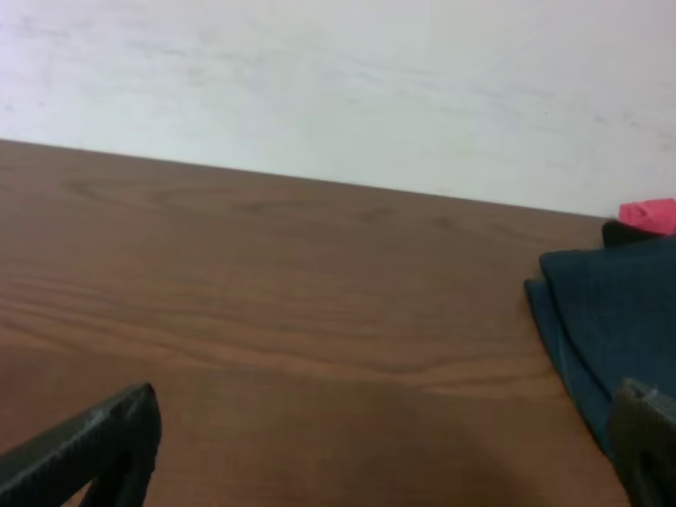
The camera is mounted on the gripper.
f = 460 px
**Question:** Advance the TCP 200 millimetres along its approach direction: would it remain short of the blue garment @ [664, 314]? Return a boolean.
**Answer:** true

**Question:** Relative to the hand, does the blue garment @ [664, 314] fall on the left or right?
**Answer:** Right.

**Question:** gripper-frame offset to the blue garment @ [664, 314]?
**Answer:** 230 millimetres right, 130 millimetres down and 246 millimetres forward.

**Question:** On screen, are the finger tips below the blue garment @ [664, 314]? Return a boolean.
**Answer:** True.

